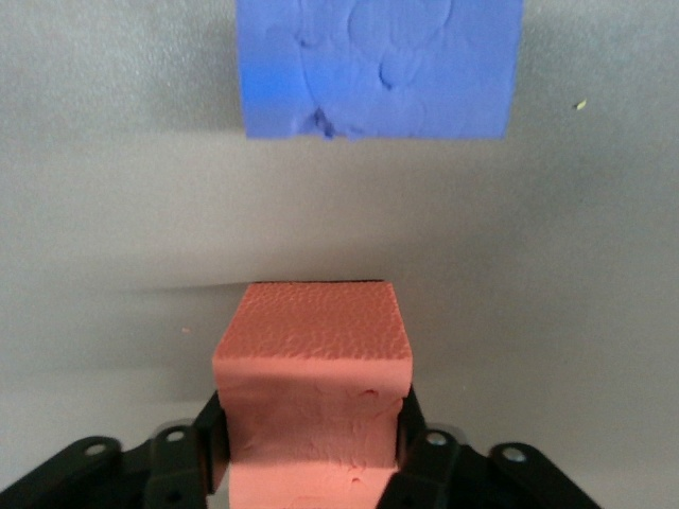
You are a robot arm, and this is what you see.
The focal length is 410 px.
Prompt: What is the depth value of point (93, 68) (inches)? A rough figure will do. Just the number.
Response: 5

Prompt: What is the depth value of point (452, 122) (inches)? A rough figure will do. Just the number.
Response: 4

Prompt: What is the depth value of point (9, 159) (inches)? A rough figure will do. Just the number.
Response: 6

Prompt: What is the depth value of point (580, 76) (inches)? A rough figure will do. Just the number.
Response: 6

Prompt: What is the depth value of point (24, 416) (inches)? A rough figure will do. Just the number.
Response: 8

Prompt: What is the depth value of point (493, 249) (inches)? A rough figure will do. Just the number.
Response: 7

